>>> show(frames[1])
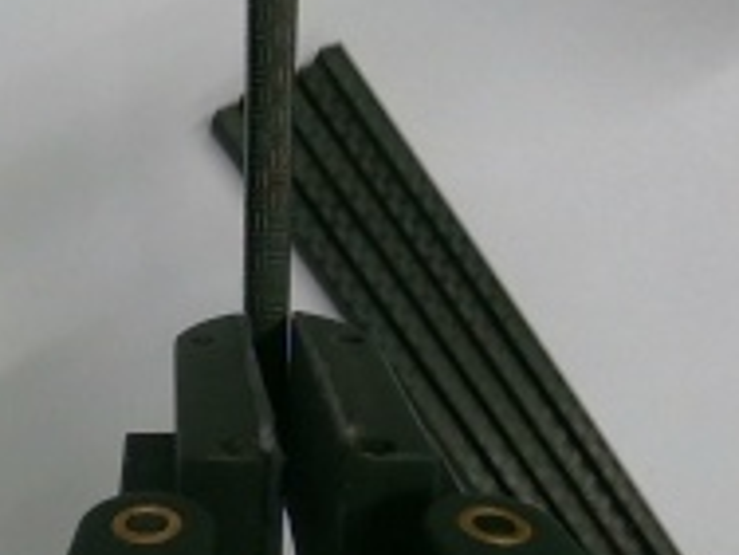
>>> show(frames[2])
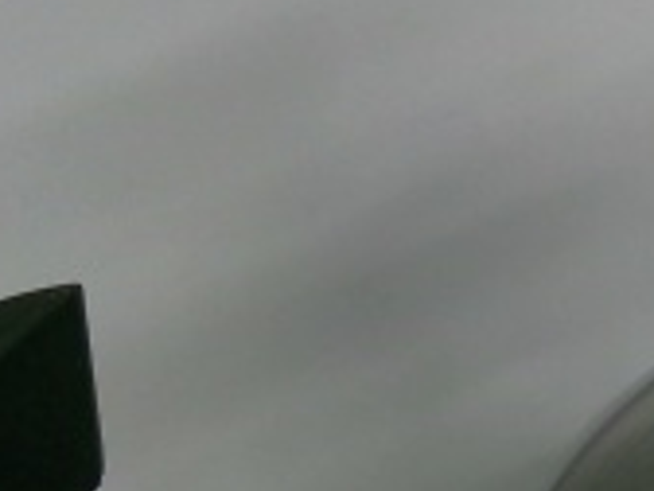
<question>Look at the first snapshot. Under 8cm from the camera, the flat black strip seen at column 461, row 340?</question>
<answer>Nope.</answer>
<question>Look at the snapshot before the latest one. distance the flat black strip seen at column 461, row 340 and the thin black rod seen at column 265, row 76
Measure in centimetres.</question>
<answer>8.9</answer>
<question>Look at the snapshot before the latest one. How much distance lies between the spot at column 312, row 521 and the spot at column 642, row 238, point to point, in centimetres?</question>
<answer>12.9</answer>
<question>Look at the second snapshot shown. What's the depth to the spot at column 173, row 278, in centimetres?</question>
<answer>15.7</answer>
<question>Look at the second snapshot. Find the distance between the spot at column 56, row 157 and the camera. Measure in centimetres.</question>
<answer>16.0</answer>
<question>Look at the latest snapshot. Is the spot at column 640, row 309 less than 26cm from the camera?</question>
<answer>Yep.</answer>
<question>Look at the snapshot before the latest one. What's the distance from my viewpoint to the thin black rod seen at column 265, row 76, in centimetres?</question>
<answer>9.7</answer>
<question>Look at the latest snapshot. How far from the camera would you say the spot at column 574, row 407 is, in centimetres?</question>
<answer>15.0</answer>
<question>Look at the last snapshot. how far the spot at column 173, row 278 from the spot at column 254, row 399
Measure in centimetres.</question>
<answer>2.6</answer>
